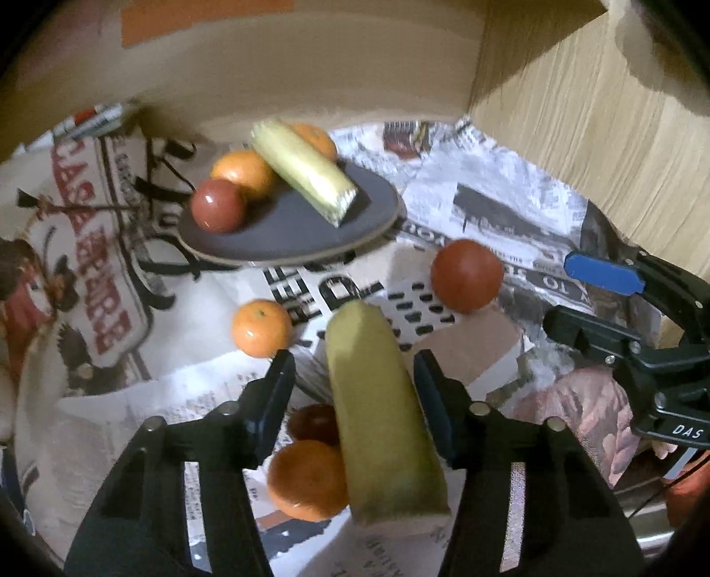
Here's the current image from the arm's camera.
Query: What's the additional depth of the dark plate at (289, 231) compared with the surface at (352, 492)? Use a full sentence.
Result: Along the depth axis, the dark plate at (289, 231) lies beyond the surface at (352, 492) by 13.6 cm.
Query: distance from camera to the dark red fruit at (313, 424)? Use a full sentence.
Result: The camera is separated from the dark red fruit at (313, 424) by 10.9 cm.
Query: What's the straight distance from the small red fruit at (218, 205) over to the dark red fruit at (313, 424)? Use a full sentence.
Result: The small red fruit at (218, 205) and the dark red fruit at (313, 424) are 15.8 cm apart.
